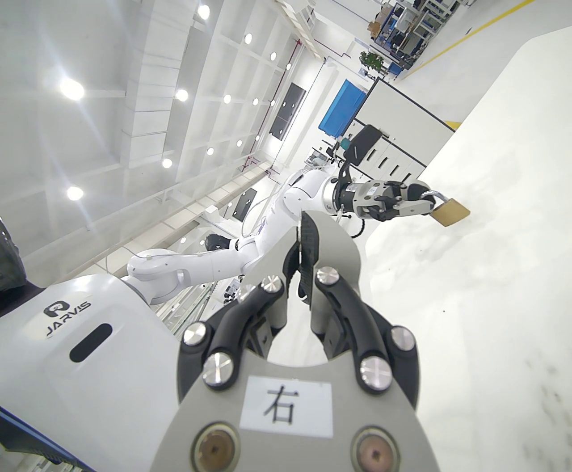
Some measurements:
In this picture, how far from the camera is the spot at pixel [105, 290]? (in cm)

Its depth is about 36.4 cm.

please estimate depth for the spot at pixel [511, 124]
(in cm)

About 33.2 cm from the camera.

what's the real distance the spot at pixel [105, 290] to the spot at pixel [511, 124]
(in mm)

My estimate is 770 mm.

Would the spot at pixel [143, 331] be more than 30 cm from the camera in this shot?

Yes.

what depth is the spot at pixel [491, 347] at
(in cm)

The spot at pixel [491, 347] sits about 19.9 cm away.

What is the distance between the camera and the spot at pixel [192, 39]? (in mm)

Roughly 3189 mm.

